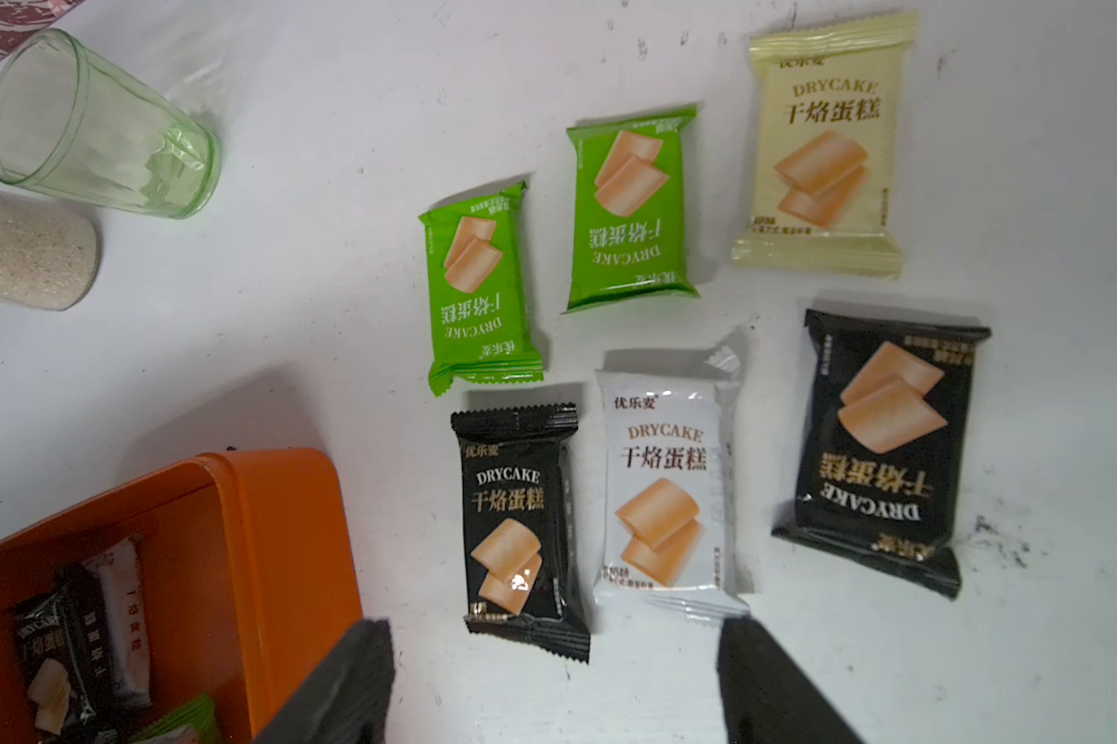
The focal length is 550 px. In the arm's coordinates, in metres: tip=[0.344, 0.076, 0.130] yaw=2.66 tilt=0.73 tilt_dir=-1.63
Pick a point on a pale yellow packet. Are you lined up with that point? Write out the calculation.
Pale yellow packet: at (826, 70)
Spot straight below the gripper: (654, 546)
Offset right in the image ≈ 0.066 m
Offset up in the image ≈ 0.156 m
Image right, in the arm's axes = (cos(yaw), sin(yaw)) = (cos(2.66), sin(2.66)) = (-0.886, 0.463)
Image up, in the arm's axes = (-sin(yaw), cos(yaw)) = (-0.463, -0.886)
Move = offset right * image right + offset up * image up = 0.066 * (-0.886, 0.463) + 0.156 * (-0.463, -0.886) = (-0.131, -0.108) m
Goal = tip + move = (0.344, 0.076) + (-0.131, -0.108) = (0.213, -0.032) m
Distance to move = sqrt((-0.131)^2 + (-0.108)^2) = 0.170 m
Lined up (within 0.02 m)? 0.170 >= 0.02, so no
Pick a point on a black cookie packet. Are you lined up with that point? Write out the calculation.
Black cookie packet: at (891, 378)
Spot straight below the gripper: (654, 546)
Offset right in the image ≈ 0.077 m
Offset up in the image ≈ 0.053 m
Image right, in the arm's axes = (cos(yaw), sin(yaw)) = (cos(2.66), sin(2.66)) = (-0.886, 0.463)
Image up, in the arm's axes = (-sin(yaw), cos(yaw)) = (-0.463, -0.886)
Move = offset right * image right + offset up * image up = 0.077 * (-0.886, 0.463) + 0.053 * (-0.463, -0.886) = (-0.093, -0.011) m
Goal = tip + move = (0.344, 0.076) + (-0.093, -0.011) = (0.251, 0.065) m
Distance to move = sqrt((-0.093)^2 + (-0.011)^2) = 0.094 m
Lined up (within 0.02 m)? 0.094 >= 0.02, so no
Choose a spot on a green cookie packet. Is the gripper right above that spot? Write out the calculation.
Green cookie packet: at (626, 152)
Spot straight below the gripper: (654, 546)
Offset right in the image ≈ -0.007 m
Offset up in the image ≈ 0.140 m
Image right, in the arm's axes = (cos(yaw), sin(yaw)) = (cos(2.66), sin(2.66)) = (-0.886, 0.463)
Image up, in the arm's axes = (-sin(yaw), cos(yaw)) = (-0.463, -0.886)
Move = offset right * image right + offset up * image up = -0.007 * (-0.886, 0.463) + 0.140 * (-0.463, -0.886) = (-0.059, -0.127) m
Goal = tip + move = (0.344, 0.076) + (-0.059, -0.127) = (0.285, -0.051) m
Distance to move = sqrt((-0.059)^2 + (-0.127)^2) = 0.140 m
Lined up (within 0.02 m)? 0.140 >= 0.02, so no
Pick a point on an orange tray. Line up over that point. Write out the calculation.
Orange tray: at (236, 520)
Spot straight below the gripper: (654, 546)
Offset right in the image ≈ -0.153 m
Offset up in the image ≈ 0.005 m
Image right, in the arm's axes = (cos(yaw), sin(yaw)) = (cos(2.66), sin(2.66)) = (-0.886, 0.463)
Image up, in the arm's axes = (-sin(yaw), cos(yaw)) = (-0.463, -0.886)
Move = offset right * image right + offset up * image up = -0.153 * (-0.886, 0.463) + 0.005 * (-0.463, -0.886) = (0.133, -0.075) m
Goal = tip + move = (0.344, 0.076) + (0.133, -0.075) = (0.477, 0.001) m
Distance to move = sqrt(0.133^2 + (-0.075)^2) = 0.153 m
Already lined up (within 0.02 m)? 0.153 >= 0.02, so no
